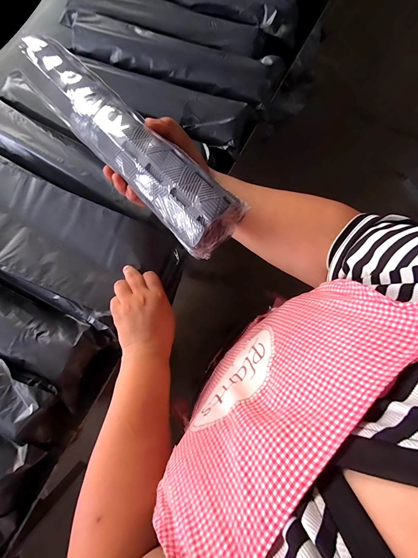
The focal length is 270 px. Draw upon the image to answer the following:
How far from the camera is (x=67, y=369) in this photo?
416 millimetres

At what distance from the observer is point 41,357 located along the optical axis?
41.1 cm

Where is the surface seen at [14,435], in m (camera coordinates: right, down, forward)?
(-0.285, 0.229, 0.392)

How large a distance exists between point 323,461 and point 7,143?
2.097ft

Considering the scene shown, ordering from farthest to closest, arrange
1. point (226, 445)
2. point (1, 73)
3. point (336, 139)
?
1. point (336, 139)
2. point (1, 73)
3. point (226, 445)

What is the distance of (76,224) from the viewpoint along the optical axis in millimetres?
436

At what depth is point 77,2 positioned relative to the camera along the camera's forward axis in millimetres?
545

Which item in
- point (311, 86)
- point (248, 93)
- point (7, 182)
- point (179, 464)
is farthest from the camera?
point (311, 86)

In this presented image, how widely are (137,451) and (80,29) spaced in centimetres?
73.0

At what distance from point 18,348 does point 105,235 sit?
0.217 metres

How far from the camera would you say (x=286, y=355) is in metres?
0.247

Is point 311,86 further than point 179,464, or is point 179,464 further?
point 311,86

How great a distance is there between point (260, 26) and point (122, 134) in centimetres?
45.2

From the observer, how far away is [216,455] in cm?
21.8

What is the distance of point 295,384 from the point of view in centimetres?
22.0

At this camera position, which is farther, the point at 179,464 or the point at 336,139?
the point at 336,139

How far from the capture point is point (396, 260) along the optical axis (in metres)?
0.245

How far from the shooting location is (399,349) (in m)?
0.181

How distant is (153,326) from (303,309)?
195 mm

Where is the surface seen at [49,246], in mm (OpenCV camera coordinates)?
(-256, -51, 429)

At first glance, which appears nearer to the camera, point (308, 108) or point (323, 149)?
point (308, 108)

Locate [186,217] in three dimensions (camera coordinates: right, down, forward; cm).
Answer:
(-2.4, -6.4, 28.1)

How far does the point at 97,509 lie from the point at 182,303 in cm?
101.2
